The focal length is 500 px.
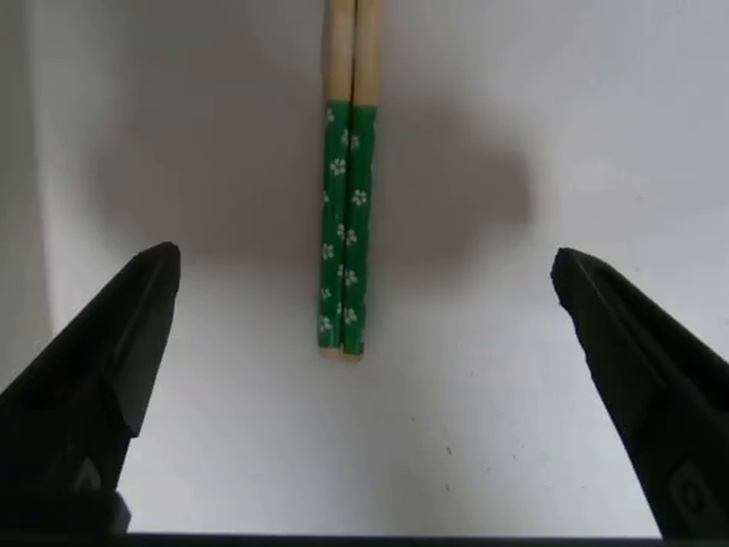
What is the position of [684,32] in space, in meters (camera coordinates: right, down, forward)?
(0.092, -0.070, 0.149)

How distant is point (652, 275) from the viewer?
16.5 cm

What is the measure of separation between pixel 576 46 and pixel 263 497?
0.17 m

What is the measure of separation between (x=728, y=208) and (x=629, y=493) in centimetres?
10.3

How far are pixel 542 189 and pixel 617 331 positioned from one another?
6.6 centimetres

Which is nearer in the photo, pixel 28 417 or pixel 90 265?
pixel 28 417

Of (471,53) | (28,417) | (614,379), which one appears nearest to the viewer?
(28,417)

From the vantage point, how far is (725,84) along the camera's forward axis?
6.03 inches

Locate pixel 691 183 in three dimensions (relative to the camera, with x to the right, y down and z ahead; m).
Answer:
(0.101, -0.028, 0.160)

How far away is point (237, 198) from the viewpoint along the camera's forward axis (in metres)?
0.14

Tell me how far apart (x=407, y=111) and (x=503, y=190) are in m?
0.04

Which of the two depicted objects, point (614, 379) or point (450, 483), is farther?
point (450, 483)

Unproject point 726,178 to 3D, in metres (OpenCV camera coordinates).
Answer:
(0.112, -0.029, 0.160)

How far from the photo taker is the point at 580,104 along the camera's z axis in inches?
5.93

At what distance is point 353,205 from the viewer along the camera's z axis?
0.14 meters

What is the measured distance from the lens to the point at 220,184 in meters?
0.14

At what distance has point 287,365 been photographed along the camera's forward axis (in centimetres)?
15.9

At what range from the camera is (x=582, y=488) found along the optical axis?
0.593 feet

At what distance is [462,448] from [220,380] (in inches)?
3.34

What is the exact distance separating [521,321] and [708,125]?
8.1 cm

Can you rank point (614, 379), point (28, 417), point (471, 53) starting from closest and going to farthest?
point (28, 417) < point (614, 379) < point (471, 53)

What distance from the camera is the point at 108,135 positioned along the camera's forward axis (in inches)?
5.23

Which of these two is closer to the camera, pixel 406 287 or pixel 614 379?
pixel 614 379
